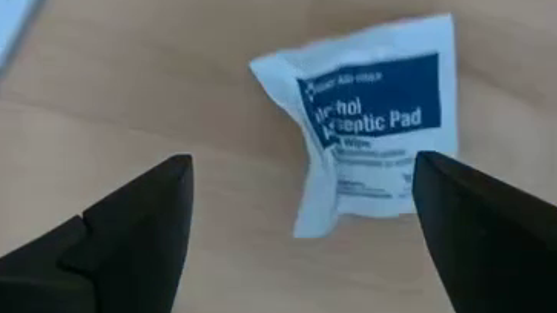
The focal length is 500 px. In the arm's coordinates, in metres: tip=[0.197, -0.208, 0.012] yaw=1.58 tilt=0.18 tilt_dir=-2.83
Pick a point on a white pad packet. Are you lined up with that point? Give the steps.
White pad packet: at (375, 121)
Where the gripper would land: (299, 149)
Error right in the image ≈ 0.017 m
Error up in the image ≈ 0.008 m
Image right, in the arm's axes = (cos(yaw), sin(yaw)) = (cos(1.58), sin(1.58)) = (-0.009, 1.000)
Image up, in the arm's axes = (-sin(yaw), cos(yaw)) = (-1.000, -0.009)
Move = error right × image right + error up × image up = 0.017 × (-0.009, 1.000) + 0.008 × (-1.000, -0.009) = (-0.008, 0.017) m
Goal = tip + move = (0.197, -0.208) + (-0.008, 0.017) = (0.189, -0.191) m
Distance to move = √((-0.008)² + 0.017²) = 0.019 m
Lined up (within 0.02 m)? 0.019 < 0.02, so yes
